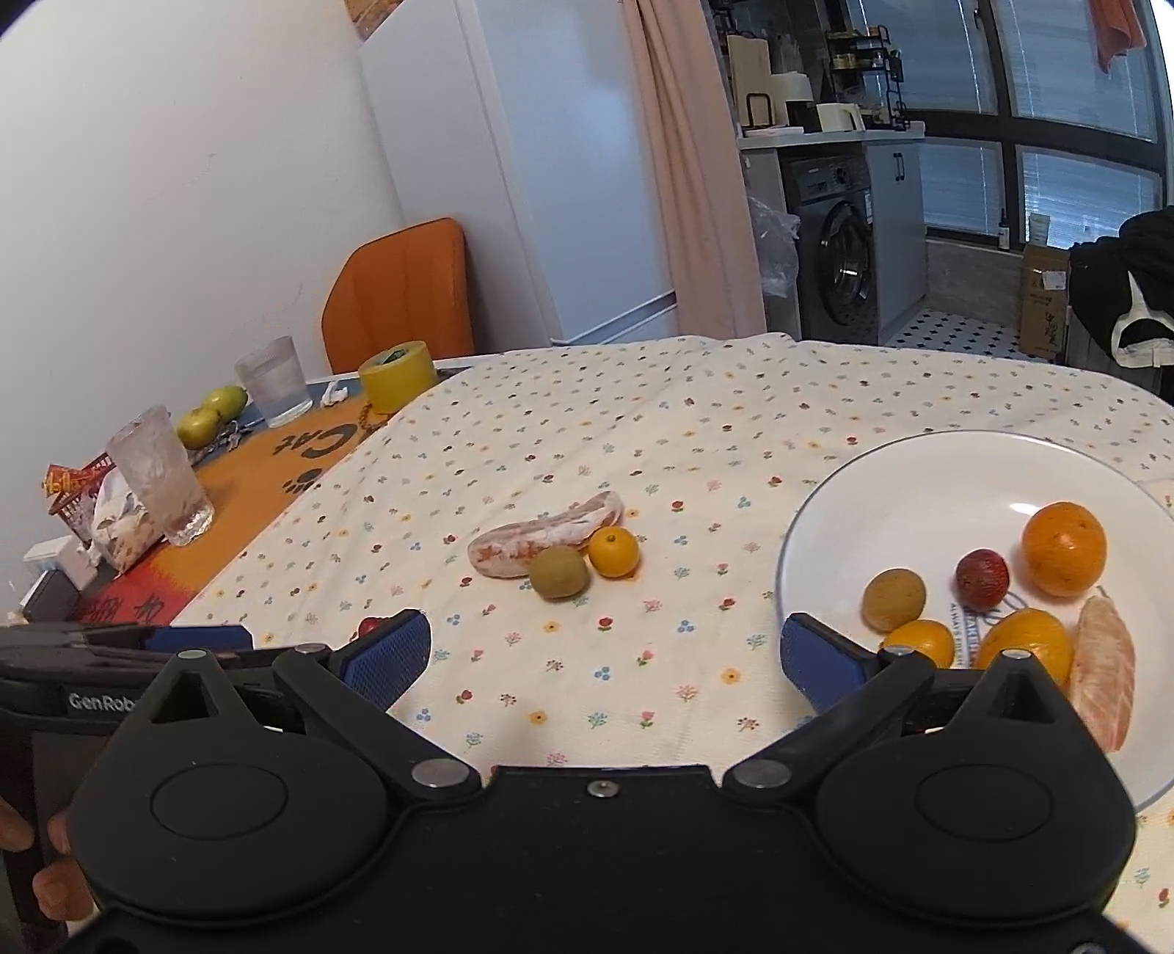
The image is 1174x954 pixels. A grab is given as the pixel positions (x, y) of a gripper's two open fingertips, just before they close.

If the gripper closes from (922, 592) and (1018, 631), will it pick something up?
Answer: No

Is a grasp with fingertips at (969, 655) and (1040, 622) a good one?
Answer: No

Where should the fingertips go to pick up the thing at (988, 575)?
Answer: [[930, 575], [1024, 611]]

